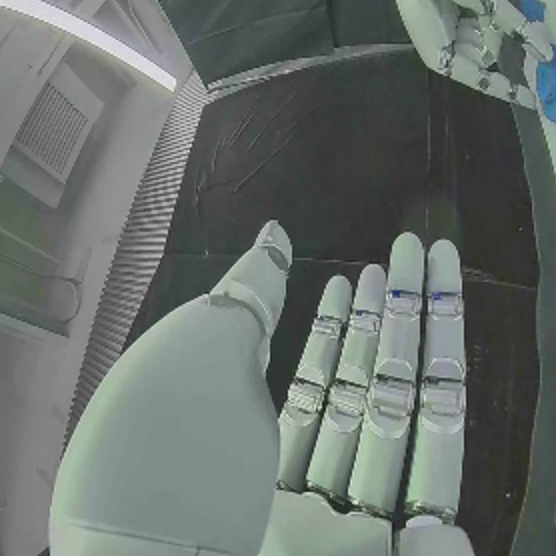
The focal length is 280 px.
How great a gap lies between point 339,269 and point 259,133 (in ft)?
1.984

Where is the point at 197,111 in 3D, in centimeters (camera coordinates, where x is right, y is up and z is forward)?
(-42.6, 75.3, 138.2)

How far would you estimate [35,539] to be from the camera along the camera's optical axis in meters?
0.980

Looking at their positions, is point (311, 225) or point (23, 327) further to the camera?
point (23, 327)

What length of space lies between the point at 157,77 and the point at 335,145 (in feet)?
4.567

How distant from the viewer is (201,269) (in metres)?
0.982

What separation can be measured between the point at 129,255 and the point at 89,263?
1.795 feet

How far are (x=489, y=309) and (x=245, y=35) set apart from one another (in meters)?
1.175

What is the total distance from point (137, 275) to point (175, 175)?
445 mm

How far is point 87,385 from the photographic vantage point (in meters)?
1.223

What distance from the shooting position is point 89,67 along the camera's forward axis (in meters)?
1.693

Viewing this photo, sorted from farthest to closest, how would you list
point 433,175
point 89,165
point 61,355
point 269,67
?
1. point 89,165
2. point 61,355
3. point 269,67
4. point 433,175

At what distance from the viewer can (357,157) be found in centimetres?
83.8

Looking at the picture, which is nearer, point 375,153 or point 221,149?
point 375,153

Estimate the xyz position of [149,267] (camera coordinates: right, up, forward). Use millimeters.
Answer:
(-599, 55, 1180)

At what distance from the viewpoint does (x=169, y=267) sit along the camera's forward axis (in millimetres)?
1076

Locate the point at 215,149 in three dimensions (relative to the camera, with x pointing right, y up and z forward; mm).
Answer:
(-273, 473, 1170)

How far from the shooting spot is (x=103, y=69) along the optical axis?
5.961ft

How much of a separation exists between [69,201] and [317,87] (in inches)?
77.49

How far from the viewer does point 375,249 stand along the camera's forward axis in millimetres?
727

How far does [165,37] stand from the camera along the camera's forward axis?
6.868 feet

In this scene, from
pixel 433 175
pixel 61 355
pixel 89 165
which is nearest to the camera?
pixel 433 175

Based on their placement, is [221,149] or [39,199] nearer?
[221,149]
